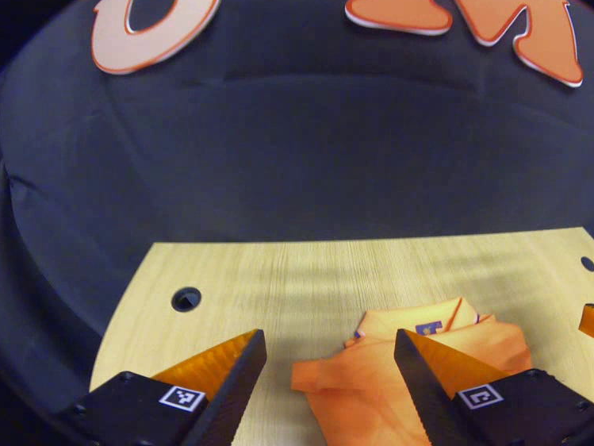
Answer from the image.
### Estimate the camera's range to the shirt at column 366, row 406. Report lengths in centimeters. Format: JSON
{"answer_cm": 20.5}

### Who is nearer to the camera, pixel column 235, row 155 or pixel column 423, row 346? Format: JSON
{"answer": "pixel column 423, row 346"}

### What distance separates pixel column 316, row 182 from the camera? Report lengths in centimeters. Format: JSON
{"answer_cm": 35.1}

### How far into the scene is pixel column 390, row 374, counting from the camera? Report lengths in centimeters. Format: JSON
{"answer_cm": 23.2}

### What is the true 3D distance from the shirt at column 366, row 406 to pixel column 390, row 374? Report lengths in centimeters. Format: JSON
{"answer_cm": 5.3}

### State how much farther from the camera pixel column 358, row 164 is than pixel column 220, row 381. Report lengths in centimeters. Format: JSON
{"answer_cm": 23.9}

